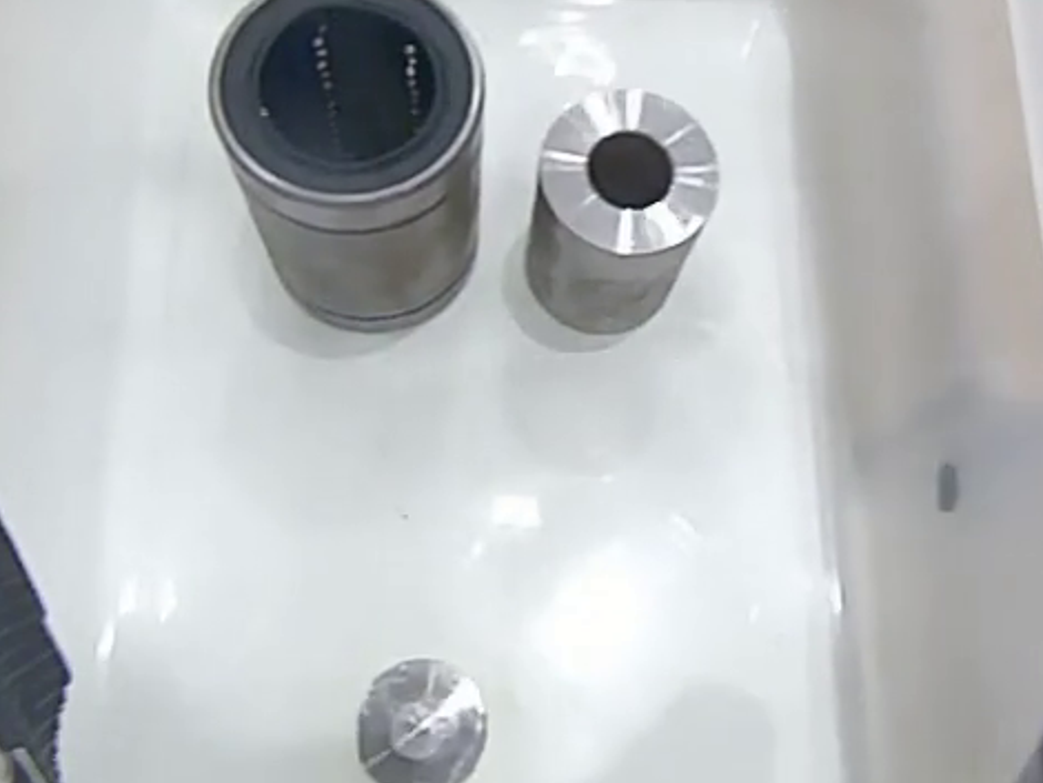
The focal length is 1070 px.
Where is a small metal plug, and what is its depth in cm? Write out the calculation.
Location: (416, 724)
Opposite edges: (358, 729), (487, 729)
Apparent size = 487 - 358 = 129 px
Physical size ~ 2.3 cm
Depth = focal length * physical size / apparent size = 1070 * 2.3 / 129 = 19.1 cm
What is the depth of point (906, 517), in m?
0.23
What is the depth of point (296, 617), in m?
0.24
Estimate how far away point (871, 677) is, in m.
0.25
